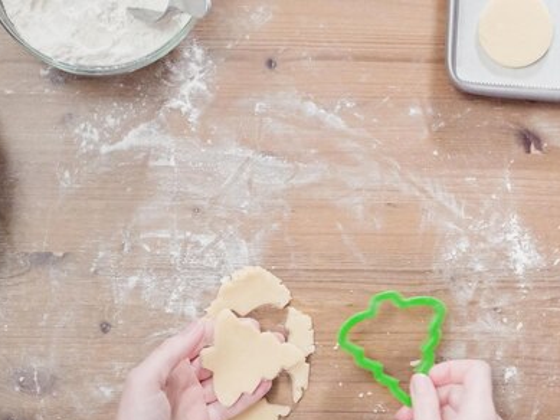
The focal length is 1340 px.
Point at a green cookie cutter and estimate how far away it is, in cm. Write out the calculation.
Location: (379, 366)
Endpoints: (359, 366), (441, 301)
Size in pixels = √((441 - 359)² + (366 - 301)²) = 105 px
True size ≈ 9.1 cm
Distance from the camera = focal length · true size / size in pixels = 1340 · 9.1 / 105 = 116.1 cm
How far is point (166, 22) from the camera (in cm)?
116.3
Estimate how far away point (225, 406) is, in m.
1.175
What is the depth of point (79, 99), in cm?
120.2
